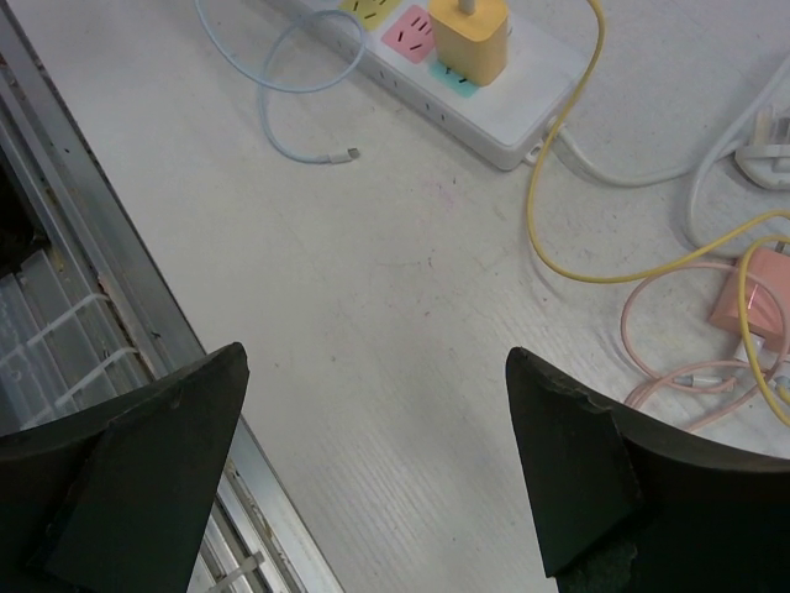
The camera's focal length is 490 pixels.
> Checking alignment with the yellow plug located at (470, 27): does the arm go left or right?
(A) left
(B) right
(B)
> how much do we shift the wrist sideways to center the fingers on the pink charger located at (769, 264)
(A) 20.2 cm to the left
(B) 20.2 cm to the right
(B)
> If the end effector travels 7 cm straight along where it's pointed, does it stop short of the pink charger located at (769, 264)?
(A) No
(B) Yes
(B)
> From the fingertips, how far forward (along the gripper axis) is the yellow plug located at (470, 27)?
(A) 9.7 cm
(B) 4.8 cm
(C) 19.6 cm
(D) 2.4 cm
(C)
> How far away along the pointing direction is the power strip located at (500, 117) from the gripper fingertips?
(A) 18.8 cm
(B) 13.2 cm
(A)
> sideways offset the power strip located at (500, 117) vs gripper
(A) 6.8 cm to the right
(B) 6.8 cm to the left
(A)
